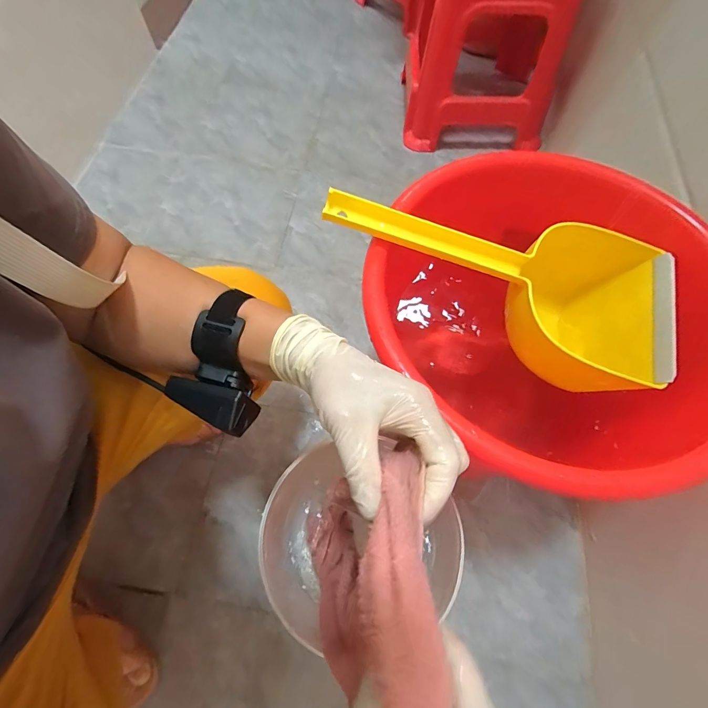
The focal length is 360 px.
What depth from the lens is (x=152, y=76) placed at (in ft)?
3.342

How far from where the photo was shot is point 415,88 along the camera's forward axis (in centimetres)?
86.8

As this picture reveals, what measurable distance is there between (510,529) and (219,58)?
1.451 m

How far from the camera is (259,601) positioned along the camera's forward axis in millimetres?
521

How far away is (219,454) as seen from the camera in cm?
60.7

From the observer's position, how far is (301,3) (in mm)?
1183

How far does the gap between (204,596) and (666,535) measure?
0.659 meters

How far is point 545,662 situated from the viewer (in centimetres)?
50.6

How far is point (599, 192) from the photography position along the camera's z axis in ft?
1.282

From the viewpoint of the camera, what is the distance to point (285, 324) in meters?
0.251

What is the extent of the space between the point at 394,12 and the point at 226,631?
5.327ft

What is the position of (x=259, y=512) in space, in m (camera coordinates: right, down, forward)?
(-0.150, 0.252, 0.564)

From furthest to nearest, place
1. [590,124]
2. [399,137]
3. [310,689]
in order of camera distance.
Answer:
[590,124] > [399,137] > [310,689]

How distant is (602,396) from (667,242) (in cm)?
20.8

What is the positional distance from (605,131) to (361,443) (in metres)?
1.559

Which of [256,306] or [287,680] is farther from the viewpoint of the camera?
[287,680]

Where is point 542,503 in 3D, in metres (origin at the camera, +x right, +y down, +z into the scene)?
(0.310, 0.246, 0.585)

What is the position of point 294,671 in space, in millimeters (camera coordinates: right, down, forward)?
(-80, 428, 480)

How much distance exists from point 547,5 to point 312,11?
0.815 m

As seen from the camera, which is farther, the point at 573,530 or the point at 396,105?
the point at 396,105

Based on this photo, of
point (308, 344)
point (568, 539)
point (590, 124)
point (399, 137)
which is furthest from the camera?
point (590, 124)

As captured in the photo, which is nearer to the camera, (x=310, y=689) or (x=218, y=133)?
(x=310, y=689)

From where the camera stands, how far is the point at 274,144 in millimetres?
934
